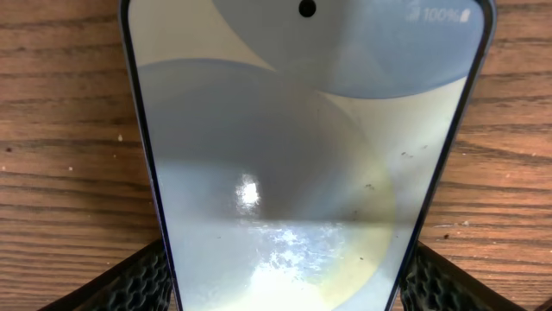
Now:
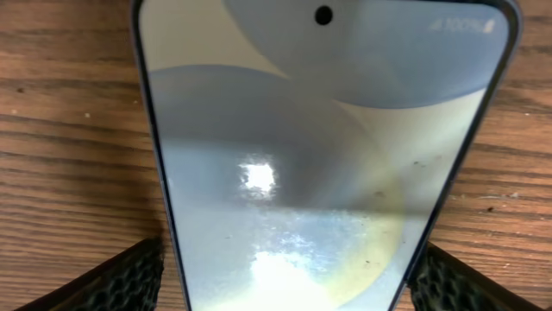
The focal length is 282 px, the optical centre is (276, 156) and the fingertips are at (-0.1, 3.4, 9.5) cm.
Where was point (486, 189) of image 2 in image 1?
[439, 219]
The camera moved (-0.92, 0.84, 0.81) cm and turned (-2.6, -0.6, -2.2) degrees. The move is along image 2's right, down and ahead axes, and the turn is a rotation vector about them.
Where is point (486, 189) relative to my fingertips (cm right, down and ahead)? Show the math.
Match in image 1: (439, 219)
Lens distortion: small
Without the rotation = (439, 219) rotated by (2.6, 0.6, 2.2) degrees = (439, 212)
Shift in x = 439 - 486 = -47 px
Pixels from centre = 439 - 276 = 163 px
Depth = (focal length * move right - pixels from centre * move ahead) / shift = (282 * (-0.92) - 163 * 0.81) / (-47) = (-259.44 - 132.03) / (-47) = -391.47 / (-47) = 8.3 cm
Right of the camera = (x - centre x) * depth / focal length = (486 - 276) * 8.3 / 282 = 6.2 cm
Down from the camera = (y - centre y) * depth / focal length = (189 - 156) * 8.3 / 282 = 1.0 cm
From the fingertips = (right, down, depth) - fingertips = (6.2, 1.0, 8.3) - (-0.1, 3.4, 9.5) = (6.3, -2.4, -1.2) cm
Is that point where the fingertips would close? no
